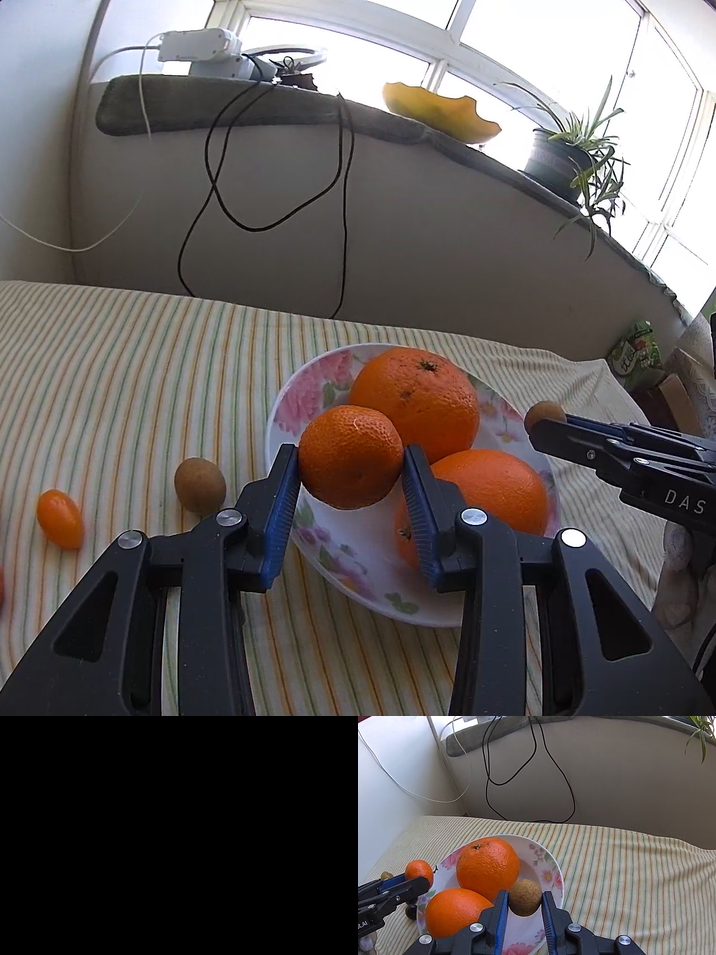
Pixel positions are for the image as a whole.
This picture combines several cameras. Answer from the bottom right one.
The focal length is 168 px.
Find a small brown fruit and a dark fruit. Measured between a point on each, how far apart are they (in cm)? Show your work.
Small brown fruit: pixel (525, 900), depth ≈ 10.6 cm
Dark fruit: pixel (411, 911), depth ≈ 19.0 cm
Offset across the image ≈ 17.0 cm
Depth offset = 19.0 − 10.6 = 8.4 cm
Distance = √(offset across the image² + depth offset²) = √(17.0² + 8.4²) = 19.0 cm
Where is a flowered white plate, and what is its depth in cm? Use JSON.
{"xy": [549, 869], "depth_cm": 17.6}
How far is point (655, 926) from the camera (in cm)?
12.1
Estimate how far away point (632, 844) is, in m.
0.20
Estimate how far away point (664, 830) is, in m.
0.34
